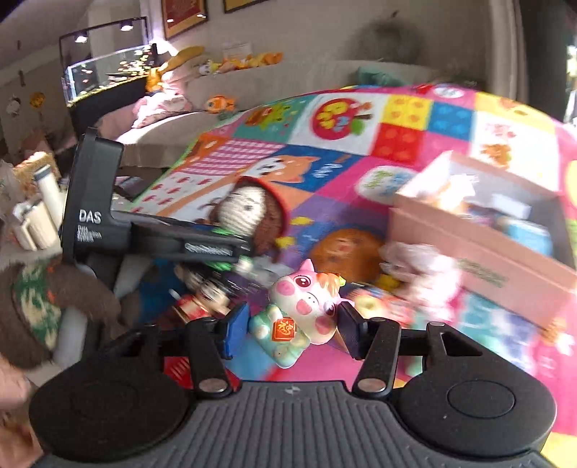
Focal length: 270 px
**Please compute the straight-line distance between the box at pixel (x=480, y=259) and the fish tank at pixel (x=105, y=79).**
The distance of the box at pixel (x=480, y=259) from the fish tank at pixel (x=105, y=79) is about 295.8 cm.

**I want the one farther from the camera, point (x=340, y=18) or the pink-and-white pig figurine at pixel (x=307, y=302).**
Of point (x=340, y=18) and the pink-and-white pig figurine at pixel (x=307, y=302), the more distant from the viewpoint is point (x=340, y=18).

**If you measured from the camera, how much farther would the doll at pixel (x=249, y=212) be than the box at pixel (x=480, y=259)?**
From the camera, the doll at pixel (x=249, y=212) is more distant than the box at pixel (x=480, y=259) by 6.0 cm.

